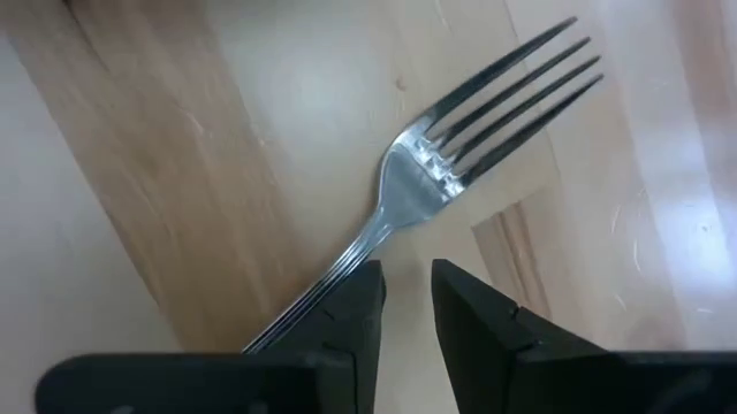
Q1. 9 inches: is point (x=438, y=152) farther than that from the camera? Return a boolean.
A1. false

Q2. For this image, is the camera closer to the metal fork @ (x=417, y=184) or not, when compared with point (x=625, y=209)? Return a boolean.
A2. true

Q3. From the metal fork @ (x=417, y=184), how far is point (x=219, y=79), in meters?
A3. about 0.062 meters

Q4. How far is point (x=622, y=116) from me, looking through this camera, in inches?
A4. about 5.8 inches

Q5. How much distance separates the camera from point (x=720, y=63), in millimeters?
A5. about 171 millimeters

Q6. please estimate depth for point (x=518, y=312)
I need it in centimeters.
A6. about 7.2 centimeters

